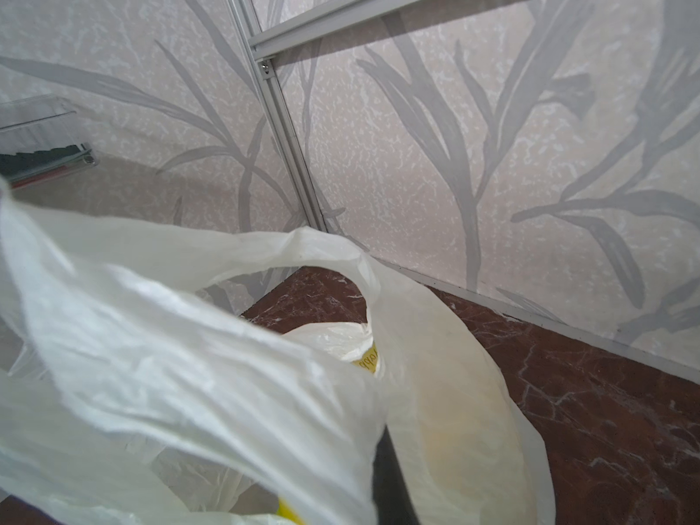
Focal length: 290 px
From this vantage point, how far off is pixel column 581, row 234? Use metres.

The depth is 0.339 m.

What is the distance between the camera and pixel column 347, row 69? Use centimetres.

The camera is 45.5 cm from pixel column 347, row 69.

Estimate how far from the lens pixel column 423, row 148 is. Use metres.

Depth: 0.434 m.

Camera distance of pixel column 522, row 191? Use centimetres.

It's roughly 36.4 cm from the lens.

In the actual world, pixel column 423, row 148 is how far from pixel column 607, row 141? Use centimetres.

Best guess: 21.7 cm.

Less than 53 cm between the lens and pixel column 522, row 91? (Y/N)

Y.

